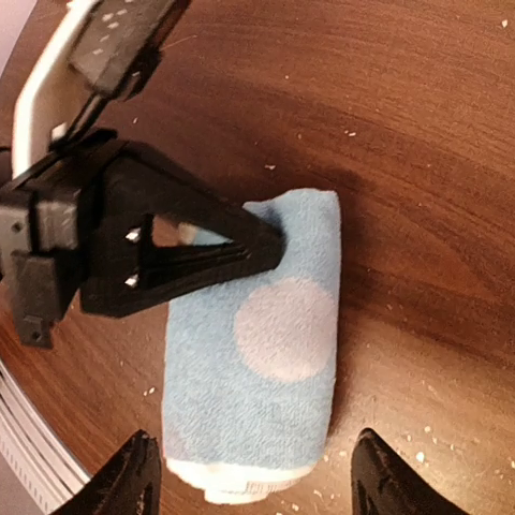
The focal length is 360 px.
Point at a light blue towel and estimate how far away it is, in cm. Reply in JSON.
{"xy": [250, 342], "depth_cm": 15.0}
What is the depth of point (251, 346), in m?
0.150
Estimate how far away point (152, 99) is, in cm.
24.3
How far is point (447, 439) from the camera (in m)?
0.142
